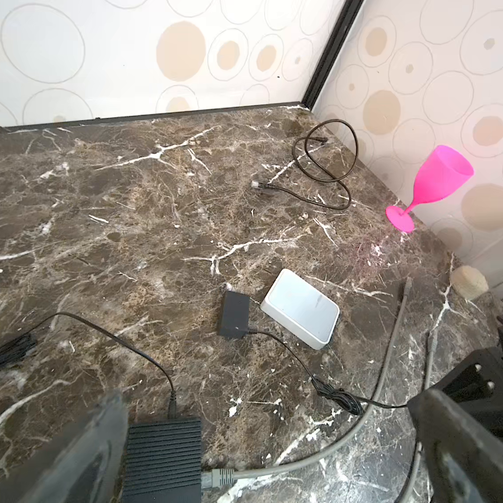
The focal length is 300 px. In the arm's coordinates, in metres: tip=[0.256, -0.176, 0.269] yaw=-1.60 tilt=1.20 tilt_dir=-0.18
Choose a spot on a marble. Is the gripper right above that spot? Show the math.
Marble: pixel (109, 222)
Spot straight below the gripper: (175, 475)
Gap right in the picture ~ -0.137 m
Gap up in the picture ~ 0.267 m
Picture right, in the arm's axes = (cos(yaw), sin(yaw)) = (cos(-1.60), sin(-1.60)) = (-0.029, -1.000)
Picture up, in the arm's axes = (-sin(yaw), cos(yaw)) = (1.000, -0.029)
Move = gap right * picture right + gap up * picture up = -0.137 * (-0.029, -1.000) + 0.267 * (1.000, -0.029) = (0.271, 0.129) m
Target = tip + move = (0.256, -0.176) + (0.271, 0.129) = (0.527, -0.047) m
Length of the move = sqrt(0.271**2 + 0.129**2) = 0.300 m
Lined up (within 0.02 m)? 0.300 >= 0.02, so no
